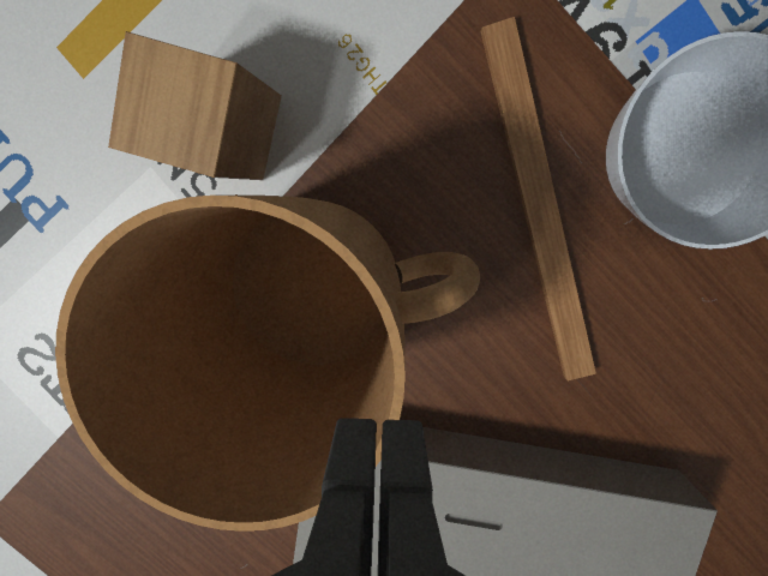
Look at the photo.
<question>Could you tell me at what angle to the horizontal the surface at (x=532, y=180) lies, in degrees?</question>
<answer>0</answer>
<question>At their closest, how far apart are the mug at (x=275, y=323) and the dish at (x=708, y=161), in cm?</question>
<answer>7.5</answer>
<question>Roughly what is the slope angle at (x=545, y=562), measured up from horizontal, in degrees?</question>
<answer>0</answer>
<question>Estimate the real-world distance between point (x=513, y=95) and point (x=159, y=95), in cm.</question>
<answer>15.2</answer>
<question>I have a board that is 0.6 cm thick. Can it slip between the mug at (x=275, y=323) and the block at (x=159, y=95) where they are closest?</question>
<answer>yes</answer>
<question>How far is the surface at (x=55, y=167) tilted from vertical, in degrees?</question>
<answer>90</answer>
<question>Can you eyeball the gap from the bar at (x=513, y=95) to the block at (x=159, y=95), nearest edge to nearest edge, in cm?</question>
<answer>9.9</answer>
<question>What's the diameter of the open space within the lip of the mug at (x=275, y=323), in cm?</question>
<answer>9.2</answer>
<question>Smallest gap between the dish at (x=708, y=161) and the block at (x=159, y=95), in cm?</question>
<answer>15.2</answer>
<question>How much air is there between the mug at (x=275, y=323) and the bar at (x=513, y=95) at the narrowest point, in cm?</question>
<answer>5.1</answer>
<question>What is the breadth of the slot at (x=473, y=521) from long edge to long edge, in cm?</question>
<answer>0.5</answer>
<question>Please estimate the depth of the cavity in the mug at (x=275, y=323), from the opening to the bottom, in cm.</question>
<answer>12.1</answer>
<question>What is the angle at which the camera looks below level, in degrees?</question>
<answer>78</answer>
